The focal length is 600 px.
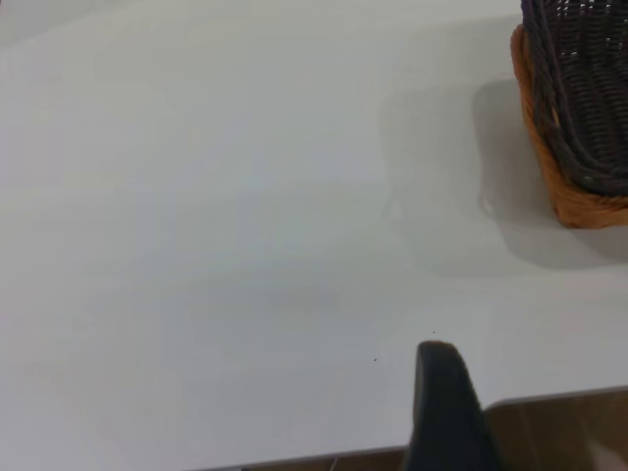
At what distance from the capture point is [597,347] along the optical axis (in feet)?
1.525

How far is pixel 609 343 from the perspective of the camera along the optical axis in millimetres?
464

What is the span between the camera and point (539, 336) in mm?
469

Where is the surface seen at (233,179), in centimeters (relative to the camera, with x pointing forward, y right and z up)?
(53.4, -7.8, 5.7)

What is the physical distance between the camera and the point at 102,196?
0.524m

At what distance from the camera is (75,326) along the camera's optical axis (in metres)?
0.470

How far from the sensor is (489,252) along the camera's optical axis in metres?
0.502

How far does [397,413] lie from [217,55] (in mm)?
385

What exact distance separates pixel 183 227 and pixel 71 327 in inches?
4.64

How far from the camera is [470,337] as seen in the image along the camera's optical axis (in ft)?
1.536

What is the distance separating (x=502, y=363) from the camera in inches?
18.06

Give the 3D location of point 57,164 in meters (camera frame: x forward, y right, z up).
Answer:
(0.539, -0.234, 0.070)

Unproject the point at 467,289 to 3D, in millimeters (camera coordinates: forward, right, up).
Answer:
(486, 119, -38)

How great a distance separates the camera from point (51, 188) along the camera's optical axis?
0.528m

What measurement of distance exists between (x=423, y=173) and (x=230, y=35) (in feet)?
0.813

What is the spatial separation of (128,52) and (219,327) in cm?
30.8

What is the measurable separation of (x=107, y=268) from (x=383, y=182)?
0.244 metres

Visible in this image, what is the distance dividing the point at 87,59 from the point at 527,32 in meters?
0.409
